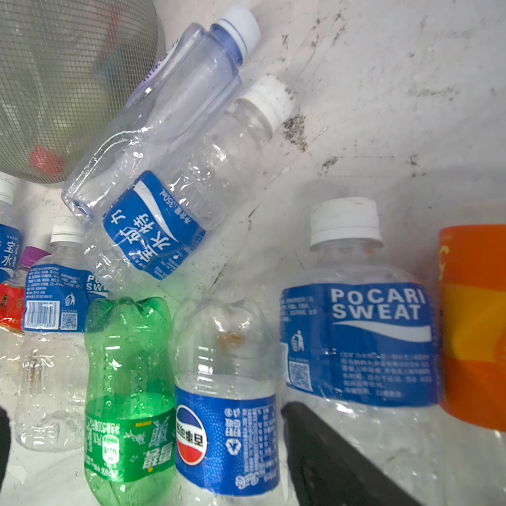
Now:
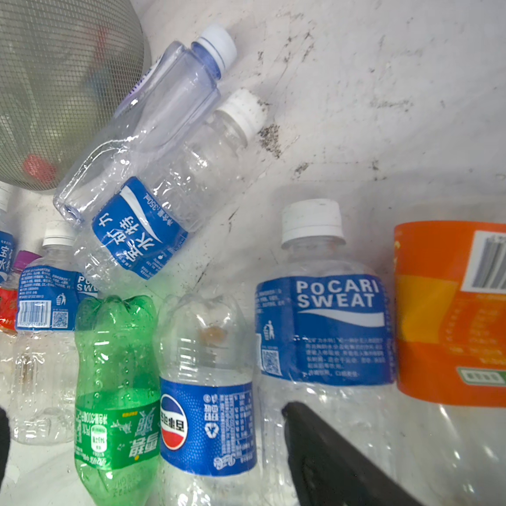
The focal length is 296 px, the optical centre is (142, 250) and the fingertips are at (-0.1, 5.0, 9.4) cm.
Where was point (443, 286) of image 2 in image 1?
[503, 299]
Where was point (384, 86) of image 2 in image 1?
[425, 72]
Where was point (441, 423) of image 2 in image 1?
[496, 452]
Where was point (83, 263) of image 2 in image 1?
[93, 262]
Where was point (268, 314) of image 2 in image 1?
[296, 323]
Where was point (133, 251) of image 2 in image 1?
[147, 250]
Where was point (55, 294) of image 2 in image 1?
[64, 295]
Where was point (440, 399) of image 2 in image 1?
[497, 425]
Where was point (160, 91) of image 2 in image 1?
[176, 79]
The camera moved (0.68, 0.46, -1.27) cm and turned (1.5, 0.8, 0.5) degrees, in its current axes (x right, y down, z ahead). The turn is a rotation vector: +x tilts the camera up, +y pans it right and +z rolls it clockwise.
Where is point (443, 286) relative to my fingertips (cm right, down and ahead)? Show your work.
In image 1: (503, 299)
Lens distortion: small
Corrected for the turn = (503, 299) rotated by (-1.5, -0.8, -0.5) degrees = (495, 303)
Disparity in x = 495 − 443 = 52 px
Pixels from centre = 495 − 142 = 353 px
Depth = (focal length × move right − pixels from centre × move ahead) / disparity = (296 × 0.68 − 353 × (-1.27)) / 52 = (201.28 − (-448.31)) / 52 = 649.59 / 52 = 12.5 cm
Right of the camera = (x − centre x) × depth / focal length = (443 − 142) × 12.5 / 296 = 12.7 cm
Down from the camera = (y − centre y) × depth / focal length = (286 − 250) × 12.5 / 296 = 1.5 cm
Offset = (right, down, depth) − fingertips = (12.7, 1.5, 12.5) − (-0.1, 5.0, 9.4) = (12.8, -3.5, 3.1) cm
Between the fingers? no
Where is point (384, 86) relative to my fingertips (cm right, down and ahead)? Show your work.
In image 1: (425, 72)
Lens distortion: small
Corrected for the turn = (425, 72) rotated by (-1.5, -0.8, -0.5) degrees = (412, 82)
Disparity in x = 412 − 384 = 28 px
Pixels from centre = 412 − 142 = 270 px
Depth = (focal length × move right − pixels from centre × move ahead) / disparity = (296 × 0.68 − 270 × (-1.27)) / 28 = (201.28 − (-342.9)) / 28 = 544.18 / 28 = 19.4 cm
Right of the camera ≈ 15.9 cm
Down from the camera ≈ -10.1 cm
Offset = (right, down, depth) − fingertips = (15.9, -10.1, 19.4) − (-0.1, 5.0, 9.4) = (16.0, -15.1, 10.0) cm
Between the fingers? no
